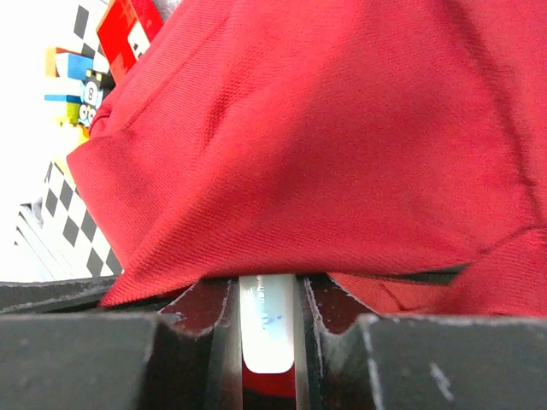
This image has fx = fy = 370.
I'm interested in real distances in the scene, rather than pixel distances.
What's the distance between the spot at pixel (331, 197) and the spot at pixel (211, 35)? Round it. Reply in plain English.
A straight line from the spot at pixel (331, 197) to the spot at pixel (211, 35) would be 12 centimetres long.
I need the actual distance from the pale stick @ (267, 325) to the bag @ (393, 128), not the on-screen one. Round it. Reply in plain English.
The Euclidean distance from the pale stick @ (267, 325) to the bag @ (393, 128) measures 7 centimetres.
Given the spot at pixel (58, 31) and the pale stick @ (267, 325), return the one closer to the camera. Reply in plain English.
Of the spot at pixel (58, 31) and the pale stick @ (267, 325), the camera is closer to the pale stick @ (267, 325).
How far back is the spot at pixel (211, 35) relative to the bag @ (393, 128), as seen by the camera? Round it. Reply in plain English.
The range offset of the spot at pixel (211, 35) beyond the bag @ (393, 128) is 7 centimetres.
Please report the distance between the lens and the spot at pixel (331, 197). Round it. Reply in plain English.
Relative to the camera, the spot at pixel (331, 197) sits at a depth of 12 centimetres.
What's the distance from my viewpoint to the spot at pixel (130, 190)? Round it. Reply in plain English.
From the lens, the spot at pixel (130, 190) is about 18 centimetres away.
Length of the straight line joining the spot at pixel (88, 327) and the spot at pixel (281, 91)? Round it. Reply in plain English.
A straight line from the spot at pixel (88, 327) to the spot at pixel (281, 91) would be 10 centimetres long.
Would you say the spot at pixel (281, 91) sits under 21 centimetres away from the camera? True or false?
true
